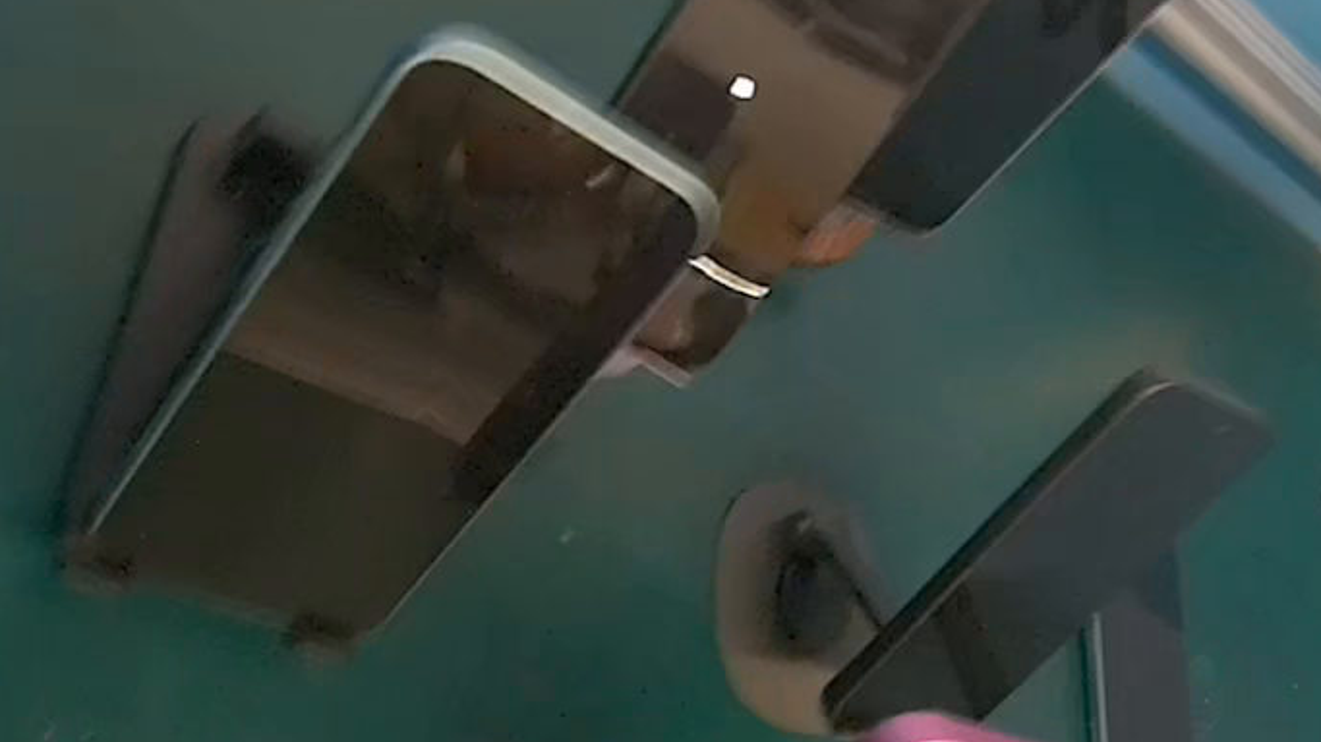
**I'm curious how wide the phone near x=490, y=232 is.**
about 7.2 cm

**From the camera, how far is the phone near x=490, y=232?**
about 25.7 cm

